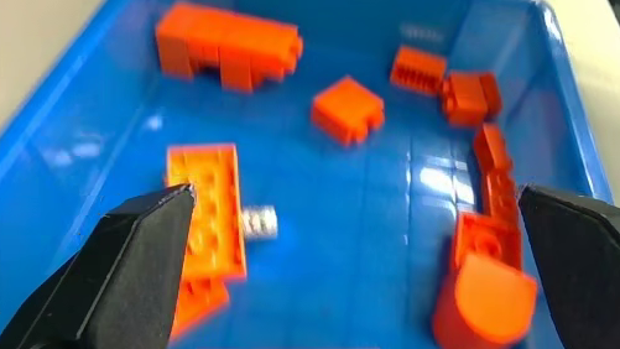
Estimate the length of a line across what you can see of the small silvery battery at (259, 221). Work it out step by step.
Actual size ~ 1.4 cm
Endpoints: (259, 207), (259, 239)
Size in the image = 239 - 207 = 32 px
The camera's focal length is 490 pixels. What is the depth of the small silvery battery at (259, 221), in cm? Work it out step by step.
Depth = focal length * actual size / size in the image = 490 * 1.4 / 32 = 21.4 cm
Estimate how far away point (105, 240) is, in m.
0.071
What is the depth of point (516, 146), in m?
0.258
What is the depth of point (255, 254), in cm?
21.7
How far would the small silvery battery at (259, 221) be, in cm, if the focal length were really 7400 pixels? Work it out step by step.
Depth = focal length * actual size / size in the image = 7400 * 1.4 / 32 = 323.8 cm
